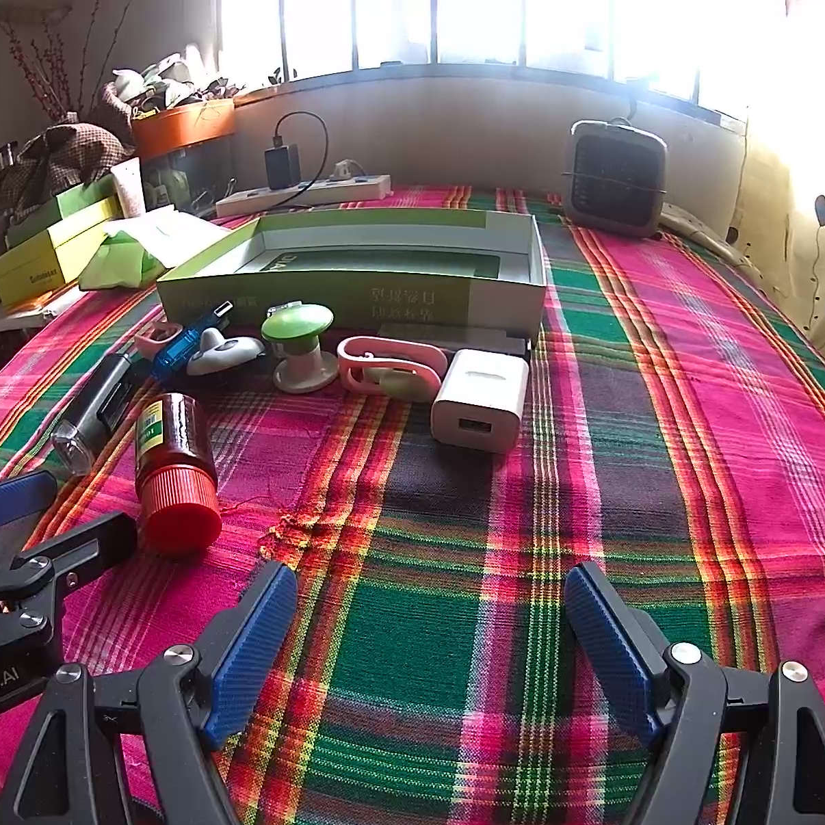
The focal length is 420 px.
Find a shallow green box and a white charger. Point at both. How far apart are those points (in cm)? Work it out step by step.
Shallow green box: pixel (355, 288), depth ≈ 20.6 cm
White charger: pixel (481, 401), depth ≈ 15.1 cm
Offset in the image plane ≈ 9.0 cm
Depth offset = 20.6 − 15.1 = 5.5 cm
Straight-line distance = √(offset in the image plane² + depth offset²) = √(9.0² + 5.5²) = 10.5 cm
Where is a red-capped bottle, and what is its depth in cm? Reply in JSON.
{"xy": [174, 459], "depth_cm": 12.2}
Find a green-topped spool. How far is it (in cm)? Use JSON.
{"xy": [300, 346], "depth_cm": 17.8}
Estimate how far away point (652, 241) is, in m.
0.402
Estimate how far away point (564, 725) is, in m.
0.091
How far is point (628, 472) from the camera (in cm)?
15.3
